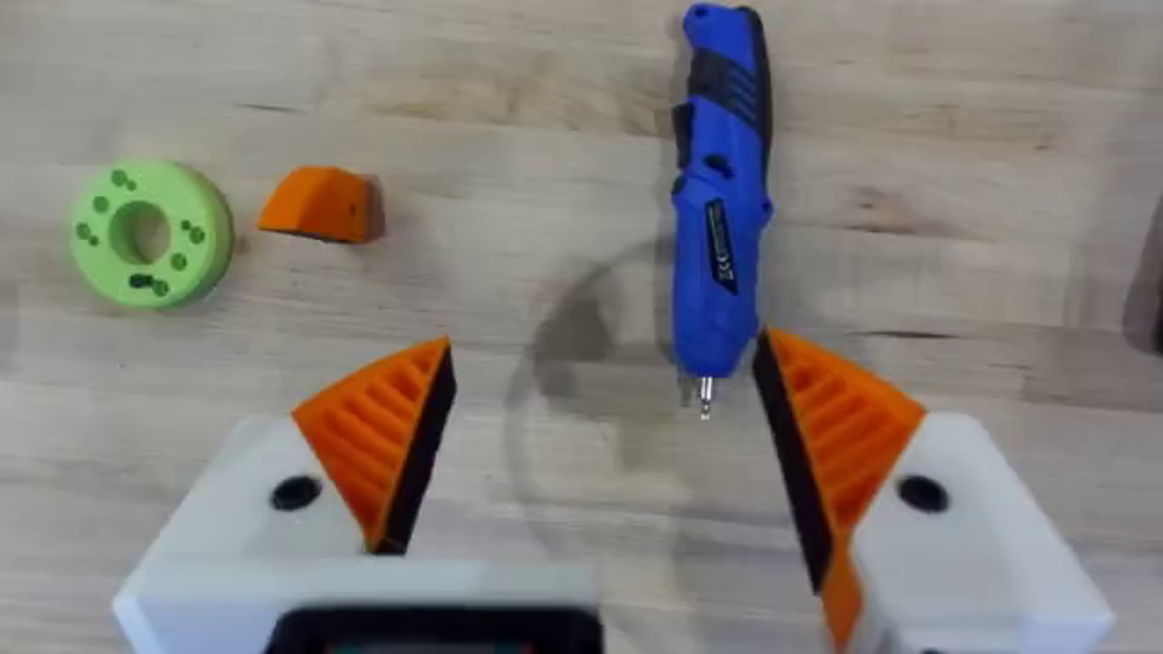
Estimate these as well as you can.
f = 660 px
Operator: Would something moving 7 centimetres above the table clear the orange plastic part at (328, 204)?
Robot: no
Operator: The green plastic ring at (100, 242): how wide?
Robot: 9.4 centimetres, roughly.
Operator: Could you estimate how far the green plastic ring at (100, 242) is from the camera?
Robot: 39.4 centimetres, roughly.
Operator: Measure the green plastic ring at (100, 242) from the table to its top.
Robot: It's 2.1 centimetres tall.
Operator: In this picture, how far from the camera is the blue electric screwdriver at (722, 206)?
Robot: Somewhere near 35.4 centimetres.
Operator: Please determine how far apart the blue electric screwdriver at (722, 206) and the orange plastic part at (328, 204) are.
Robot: 20.9 centimetres or so.
